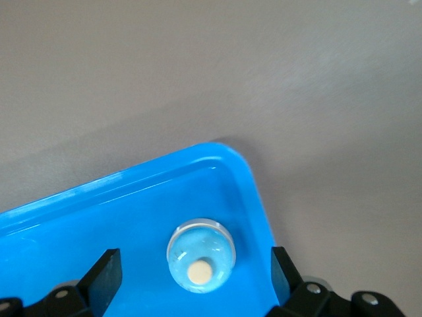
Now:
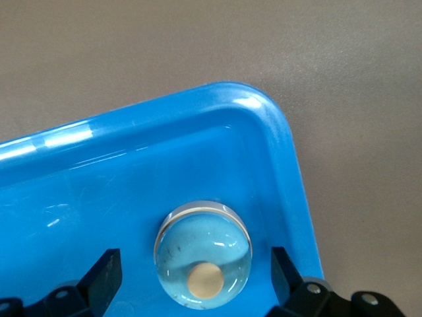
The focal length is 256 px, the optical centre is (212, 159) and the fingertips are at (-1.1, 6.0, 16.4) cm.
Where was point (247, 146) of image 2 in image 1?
[225, 180]
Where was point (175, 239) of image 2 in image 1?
[179, 245]
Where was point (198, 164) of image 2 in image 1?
[193, 194]
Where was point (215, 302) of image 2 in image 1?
[209, 287]
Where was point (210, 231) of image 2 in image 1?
[202, 239]
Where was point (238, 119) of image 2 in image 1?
[216, 165]
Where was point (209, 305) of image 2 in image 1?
[205, 289]
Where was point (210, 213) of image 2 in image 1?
[202, 227]
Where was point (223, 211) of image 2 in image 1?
[212, 225]
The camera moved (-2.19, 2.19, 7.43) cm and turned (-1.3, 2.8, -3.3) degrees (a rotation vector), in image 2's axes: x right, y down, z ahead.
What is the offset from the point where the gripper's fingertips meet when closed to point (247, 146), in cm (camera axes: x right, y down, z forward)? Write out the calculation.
In image 1: (225, 180)
Lens distortion: small
Without the rotation = (225, 180) rotated by (1.3, -2.8, 3.3) degrees = (211, 174)
Parallax in x = 211 - 247 = -36 px
Pixels from centre = 211 - 212 = -1 px
Depth = (focal length * move right - pixels from centre * move ahead) / parallax = (256 * (-2.19) - (-1) * 7.43) / (-36) = (-560.64 - (-7.43)) / (-36) = -553.21 / (-36) = 15.4 cm
Right of the camera = (x - centre x) * depth / focal length = (247 - 212) * 15.4 / 256 = 2.1 cm
Down from the camera = (y - centre y) * depth / focal length = (146 - 159) * 15.4 / 256 = -0.8 cm
Offset = (right, down, depth) - fingertips = (2.1, -0.8, 15.4) - (-1.1, 6.0, 16.4) = (3.2, -6.8, -1.0) cm
Would the fingertips close on that exact spot? no
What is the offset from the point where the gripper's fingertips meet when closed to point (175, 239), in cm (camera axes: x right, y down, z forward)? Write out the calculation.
In image 1: (179, 245)
Lens distortion: small
Without the rotation = (179, 245) rotated by (1.3, -2.8, 3.3) degrees = (162, 237)
Parallax in x = 162 - 175 = -13 px
Pixels from centre = 162 - 212 = -50 px
Depth = (focal length * move right - pixels from centre * move ahead) / parallax = (256 * (-2.19) - (-50) * 7.43) / (-13) = (-560.64 - (-371.5)) / (-13) = -189.14 / (-13) = 14.5 cm
Right of the camera = (x - centre x) * depth / focal length = (175 - 212) * 14.5 / 256 = -2.1 cm
Down from the camera = (y - centre y) * depth / focal length = (239 - 159) * 14.5 / 256 = 4.5 cm
Offset = (right, down, depth) - fingertips = (-2.1, 4.5, 14.5) - (-1.1, 6.0, 16.4) = (-1.0, -1.5, -1.9) cm
Would the fingertips close on that exact spot? maybe
